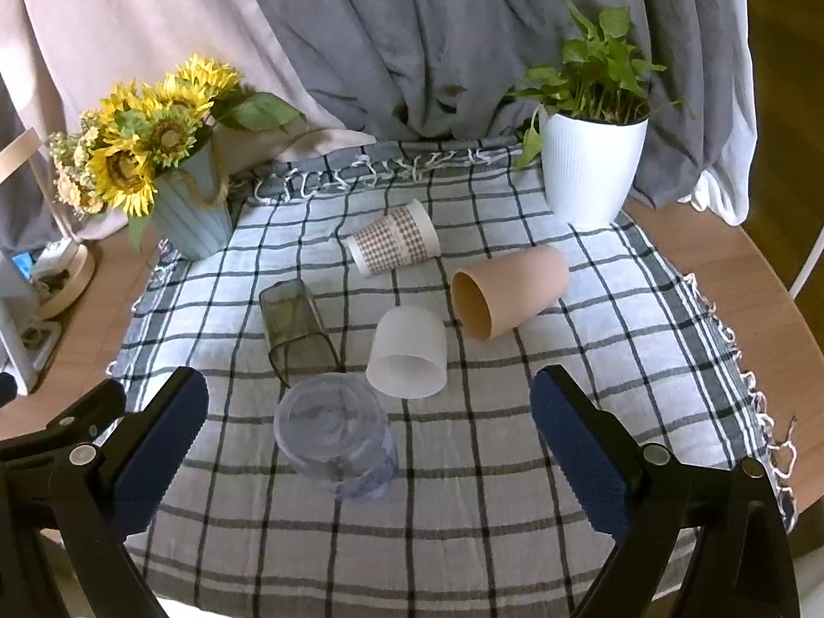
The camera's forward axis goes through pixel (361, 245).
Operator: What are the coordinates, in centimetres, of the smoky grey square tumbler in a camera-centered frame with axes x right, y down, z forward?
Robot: (-6.3, 6.5, 34.5)
